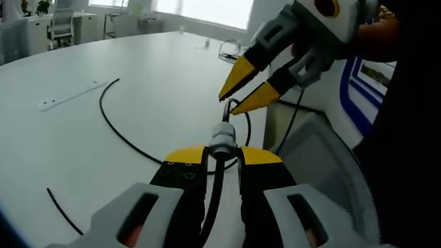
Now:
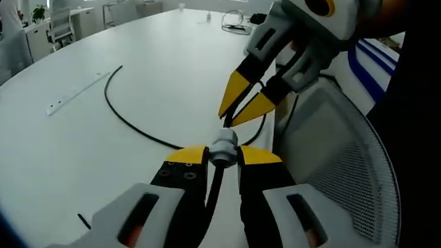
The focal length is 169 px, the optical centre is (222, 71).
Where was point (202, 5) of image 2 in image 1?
[201, 31]
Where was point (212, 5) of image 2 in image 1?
[212, 32]
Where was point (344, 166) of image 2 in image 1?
[329, 192]
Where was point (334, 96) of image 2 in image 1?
[322, 129]
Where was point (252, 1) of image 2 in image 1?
[250, 33]
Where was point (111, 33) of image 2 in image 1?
[111, 43]
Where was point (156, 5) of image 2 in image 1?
[157, 23]
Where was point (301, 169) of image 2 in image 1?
hidden
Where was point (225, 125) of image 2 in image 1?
moved
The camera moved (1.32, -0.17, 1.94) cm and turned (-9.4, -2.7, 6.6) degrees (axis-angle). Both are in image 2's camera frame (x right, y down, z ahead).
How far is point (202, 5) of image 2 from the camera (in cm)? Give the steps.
In image 1: (201, 31)
Lens distortion: small
With the camera's turn undone = (201, 31) rotated by (9.4, 2.7, -6.6) degrees = (202, 3)
Parallax in y = 3 - 5 = -2 px, too small to triangulate
Depth ≈ 251.6 cm
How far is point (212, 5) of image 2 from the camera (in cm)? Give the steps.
In image 1: (212, 32)
Lens distortion: too large to triangulate
Depth ≈ 246.7 cm
